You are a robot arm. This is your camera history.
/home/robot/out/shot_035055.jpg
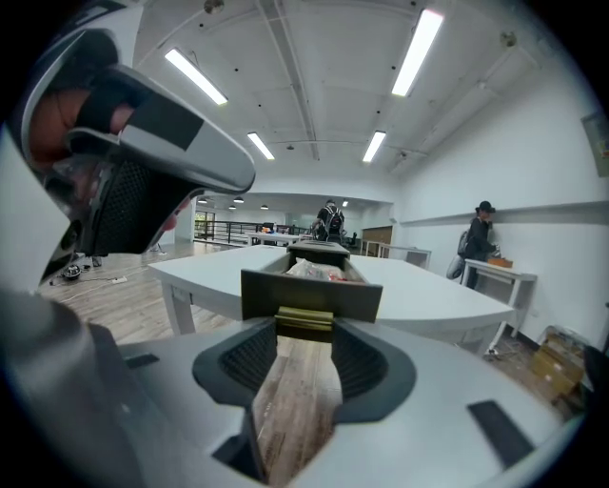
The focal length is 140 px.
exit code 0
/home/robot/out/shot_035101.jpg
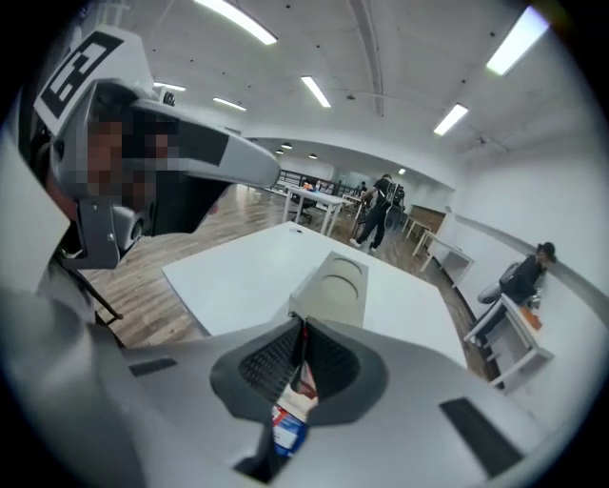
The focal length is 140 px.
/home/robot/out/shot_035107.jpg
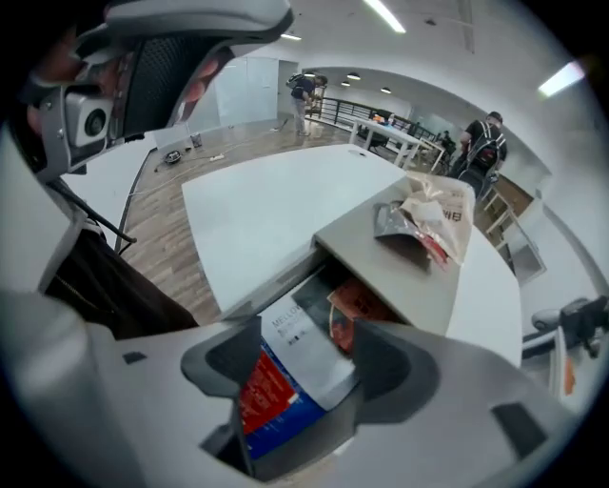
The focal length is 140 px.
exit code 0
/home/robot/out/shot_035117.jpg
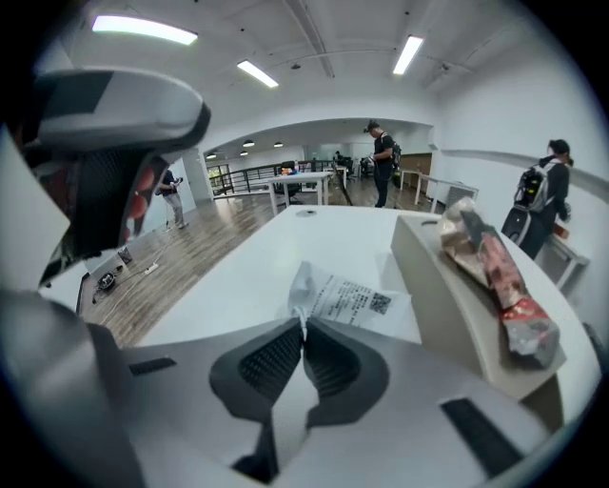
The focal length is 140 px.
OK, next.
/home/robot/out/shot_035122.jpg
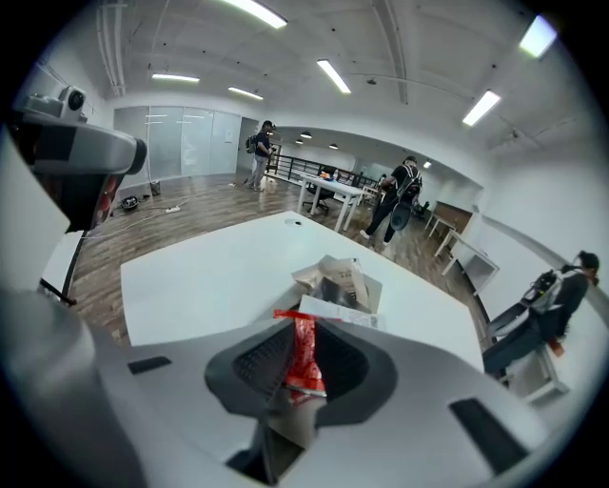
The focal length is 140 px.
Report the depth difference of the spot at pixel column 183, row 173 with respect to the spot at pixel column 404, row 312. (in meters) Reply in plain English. Estimated 3.15 meters.
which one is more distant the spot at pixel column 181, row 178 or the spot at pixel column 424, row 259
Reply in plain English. the spot at pixel column 181, row 178
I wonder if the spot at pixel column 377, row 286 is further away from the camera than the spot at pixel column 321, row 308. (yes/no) yes
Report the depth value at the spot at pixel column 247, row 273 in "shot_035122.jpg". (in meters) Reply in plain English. 0.27 meters.
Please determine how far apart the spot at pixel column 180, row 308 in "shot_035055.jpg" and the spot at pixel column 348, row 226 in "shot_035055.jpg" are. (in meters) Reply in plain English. Straight line: 6.36 meters.
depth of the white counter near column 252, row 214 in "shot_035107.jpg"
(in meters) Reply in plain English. It's roughly 0.20 meters from the lens.
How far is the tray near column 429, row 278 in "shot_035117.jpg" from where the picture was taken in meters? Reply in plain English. About 0.11 meters from the camera.
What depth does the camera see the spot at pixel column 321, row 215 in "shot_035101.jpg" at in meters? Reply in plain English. 3.94 meters.
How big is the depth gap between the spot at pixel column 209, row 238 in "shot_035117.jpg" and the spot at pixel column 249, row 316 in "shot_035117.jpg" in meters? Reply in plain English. 1.98 meters more distance.
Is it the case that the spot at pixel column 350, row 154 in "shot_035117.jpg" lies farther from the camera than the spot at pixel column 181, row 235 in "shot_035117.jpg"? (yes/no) yes
